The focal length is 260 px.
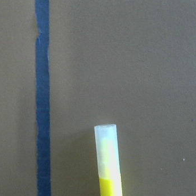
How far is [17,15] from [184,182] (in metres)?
0.173

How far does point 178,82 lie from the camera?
0.623 feet

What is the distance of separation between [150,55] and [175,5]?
40mm

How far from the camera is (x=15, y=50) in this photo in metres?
0.191

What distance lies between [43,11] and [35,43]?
0.078 feet

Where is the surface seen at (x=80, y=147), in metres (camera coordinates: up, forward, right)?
(-0.037, 0.193, -0.013)

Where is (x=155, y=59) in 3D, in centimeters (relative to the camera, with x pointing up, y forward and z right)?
(2.8, 18.9, 4.2)

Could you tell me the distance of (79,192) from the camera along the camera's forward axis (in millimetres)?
195

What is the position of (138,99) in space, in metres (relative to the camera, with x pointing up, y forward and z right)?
(-0.001, 0.191, 0.029)

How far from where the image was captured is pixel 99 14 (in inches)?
7.43

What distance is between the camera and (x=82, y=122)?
192 millimetres

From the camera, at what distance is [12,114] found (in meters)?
0.193

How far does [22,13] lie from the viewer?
0.623 feet

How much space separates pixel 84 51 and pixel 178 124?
3.42 inches

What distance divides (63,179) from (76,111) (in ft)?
0.167

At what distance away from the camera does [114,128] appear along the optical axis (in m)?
0.184

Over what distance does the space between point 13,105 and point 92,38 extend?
0.245 ft

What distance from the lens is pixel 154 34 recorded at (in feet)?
0.619
